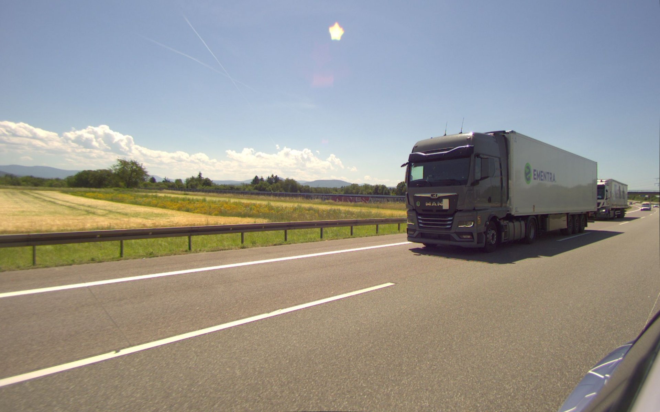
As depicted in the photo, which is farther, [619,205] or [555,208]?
[619,205]

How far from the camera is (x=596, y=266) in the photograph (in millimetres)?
8084

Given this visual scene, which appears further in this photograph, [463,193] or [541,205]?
[541,205]

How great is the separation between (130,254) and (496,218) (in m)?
12.1

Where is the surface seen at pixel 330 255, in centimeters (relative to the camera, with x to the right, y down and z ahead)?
(16, 150, 996)

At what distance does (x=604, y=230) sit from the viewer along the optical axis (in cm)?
1885

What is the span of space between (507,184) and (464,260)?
395 cm

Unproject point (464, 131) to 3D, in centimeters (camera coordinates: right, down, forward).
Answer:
(446, -217, 1092)

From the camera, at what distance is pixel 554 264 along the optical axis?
27.3 ft

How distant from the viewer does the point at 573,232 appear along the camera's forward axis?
17030mm

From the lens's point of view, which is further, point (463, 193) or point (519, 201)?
point (519, 201)

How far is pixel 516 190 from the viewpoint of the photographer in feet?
39.0

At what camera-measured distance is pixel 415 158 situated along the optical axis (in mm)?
11896

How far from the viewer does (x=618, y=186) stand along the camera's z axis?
3519 centimetres

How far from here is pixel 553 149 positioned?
47.7 ft

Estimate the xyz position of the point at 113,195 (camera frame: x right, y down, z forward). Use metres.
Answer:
(-42.32, -1.33, 68.26)

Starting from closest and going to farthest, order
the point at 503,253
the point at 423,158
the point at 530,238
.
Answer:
the point at 503,253
the point at 423,158
the point at 530,238

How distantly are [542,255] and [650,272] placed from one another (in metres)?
2.68

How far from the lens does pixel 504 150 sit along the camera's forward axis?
37.6 feet

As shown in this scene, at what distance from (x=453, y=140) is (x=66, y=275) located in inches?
427

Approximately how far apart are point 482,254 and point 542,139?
6.69m

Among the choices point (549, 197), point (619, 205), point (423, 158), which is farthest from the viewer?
point (619, 205)

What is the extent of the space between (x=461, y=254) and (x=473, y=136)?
3507mm
